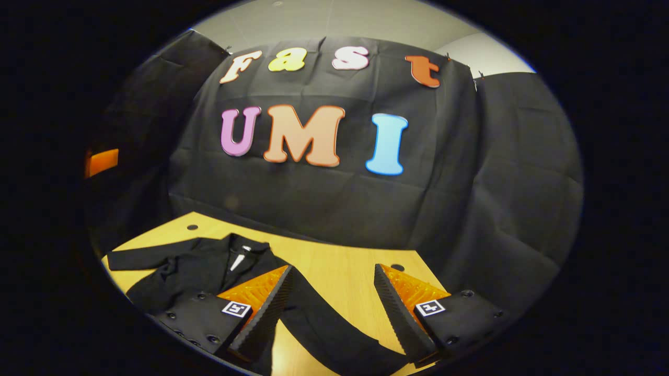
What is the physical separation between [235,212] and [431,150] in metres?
1.09

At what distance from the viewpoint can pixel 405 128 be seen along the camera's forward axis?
0.67 metres

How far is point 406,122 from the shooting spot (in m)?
0.66

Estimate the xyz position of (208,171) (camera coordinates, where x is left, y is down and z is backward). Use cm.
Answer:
(76.7, -23.1, -85.9)

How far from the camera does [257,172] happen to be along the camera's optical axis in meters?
0.82

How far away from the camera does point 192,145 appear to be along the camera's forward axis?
32.99 inches

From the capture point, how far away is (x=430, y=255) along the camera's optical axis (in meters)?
0.76

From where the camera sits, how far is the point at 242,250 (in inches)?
17.60

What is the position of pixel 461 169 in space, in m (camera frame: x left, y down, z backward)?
(-0.645, -0.195, -0.660)

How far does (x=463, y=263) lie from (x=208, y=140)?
1.68m

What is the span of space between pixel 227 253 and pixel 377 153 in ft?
2.34

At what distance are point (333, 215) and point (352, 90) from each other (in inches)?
27.69

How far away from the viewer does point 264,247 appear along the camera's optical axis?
484 millimetres

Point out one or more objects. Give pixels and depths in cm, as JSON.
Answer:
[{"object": "wooden table", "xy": [334, 266], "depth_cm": 45.6}, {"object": "pale label", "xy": [238, 261], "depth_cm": 39.5}]

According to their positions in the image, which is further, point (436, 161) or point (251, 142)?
point (251, 142)

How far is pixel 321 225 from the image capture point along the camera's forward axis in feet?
2.68

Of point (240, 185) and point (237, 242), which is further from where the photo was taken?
point (240, 185)

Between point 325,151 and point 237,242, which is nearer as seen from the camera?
point 237,242
